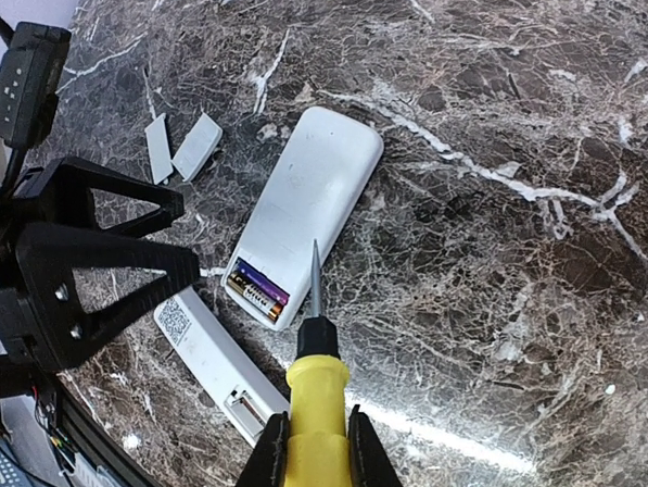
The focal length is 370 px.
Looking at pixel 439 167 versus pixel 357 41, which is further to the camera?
pixel 357 41

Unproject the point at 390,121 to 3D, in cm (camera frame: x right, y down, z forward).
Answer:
(3.9, -7.2, 20.9)

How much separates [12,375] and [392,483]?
539mm

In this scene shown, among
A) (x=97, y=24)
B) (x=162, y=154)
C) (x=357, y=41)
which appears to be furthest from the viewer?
(x=97, y=24)

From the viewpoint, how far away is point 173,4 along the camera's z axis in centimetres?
31.0

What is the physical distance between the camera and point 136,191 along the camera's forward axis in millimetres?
200

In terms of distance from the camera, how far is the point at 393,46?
21.0 cm

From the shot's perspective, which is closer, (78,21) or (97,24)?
(97,24)

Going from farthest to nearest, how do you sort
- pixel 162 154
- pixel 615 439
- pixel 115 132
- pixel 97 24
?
pixel 97 24
pixel 115 132
pixel 162 154
pixel 615 439

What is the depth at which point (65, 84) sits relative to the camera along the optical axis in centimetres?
40.6

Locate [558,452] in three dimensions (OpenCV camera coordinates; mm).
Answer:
(130, 116, 156)

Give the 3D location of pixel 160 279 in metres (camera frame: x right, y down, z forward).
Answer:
(-0.073, 0.016, 0.155)

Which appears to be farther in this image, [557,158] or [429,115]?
[429,115]

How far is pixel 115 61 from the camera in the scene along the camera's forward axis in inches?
13.63

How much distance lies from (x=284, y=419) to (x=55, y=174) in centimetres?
17.7

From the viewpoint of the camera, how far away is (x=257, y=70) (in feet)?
0.83

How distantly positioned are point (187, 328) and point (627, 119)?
30.4 centimetres

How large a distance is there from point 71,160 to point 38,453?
554 mm

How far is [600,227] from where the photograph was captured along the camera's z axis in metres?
0.16

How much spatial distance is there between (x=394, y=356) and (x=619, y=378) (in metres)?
0.13

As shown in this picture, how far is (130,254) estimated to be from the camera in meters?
0.14

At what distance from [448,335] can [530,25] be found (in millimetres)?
189

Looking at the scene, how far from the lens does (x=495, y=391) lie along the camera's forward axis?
175mm
